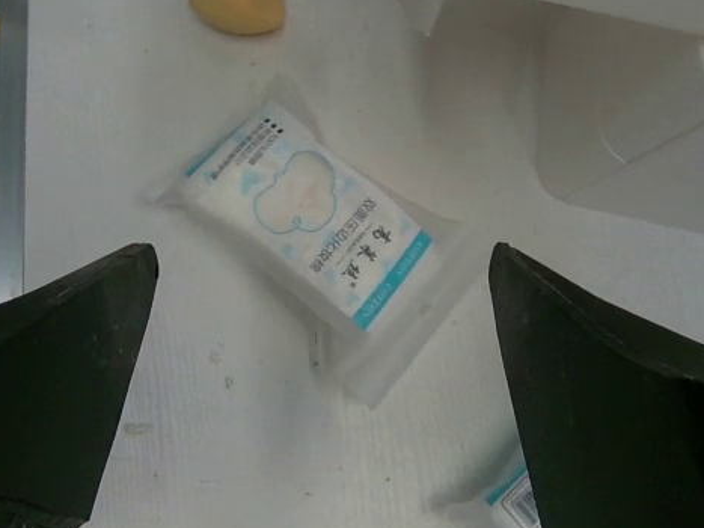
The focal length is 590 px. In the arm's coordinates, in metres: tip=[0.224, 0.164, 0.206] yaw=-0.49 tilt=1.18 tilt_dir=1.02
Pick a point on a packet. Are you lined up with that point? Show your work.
Packet: pixel (361, 254)
Spot straight below the gripper: (279, 322)
Error right in the picture ≈ 0.038 m
Error up in the picture ≈ 0.033 m
Picture right, in the arm's axes = (cos(yaw), sin(yaw)) = (cos(-0.49), sin(-0.49)) = (0.882, -0.471)
Picture up, in the arm's axes = (-sin(yaw), cos(yaw)) = (0.471, 0.882)
Move = error right * picture right + error up * picture up = 0.038 * (0.882, -0.471) + 0.033 * (0.471, 0.882) = (0.049, 0.011) m
Target = tip + move = (0.224, 0.164) + (0.049, 0.011) = (0.273, 0.175) m
Length of the move = sqrt(0.049^2 + 0.011^2) = 0.050 m
Lined up (within 0.02 m)? 0.050 >= 0.02, so no
